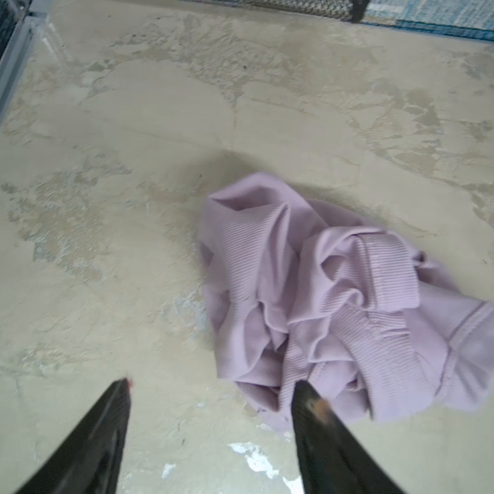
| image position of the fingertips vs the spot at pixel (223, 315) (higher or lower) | Lower. |
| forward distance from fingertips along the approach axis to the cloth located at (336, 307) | 8.7 cm. |
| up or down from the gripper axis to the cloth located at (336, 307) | Down. |
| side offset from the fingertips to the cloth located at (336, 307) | 8.7 cm to the right. |
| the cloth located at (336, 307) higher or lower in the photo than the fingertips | Higher. |
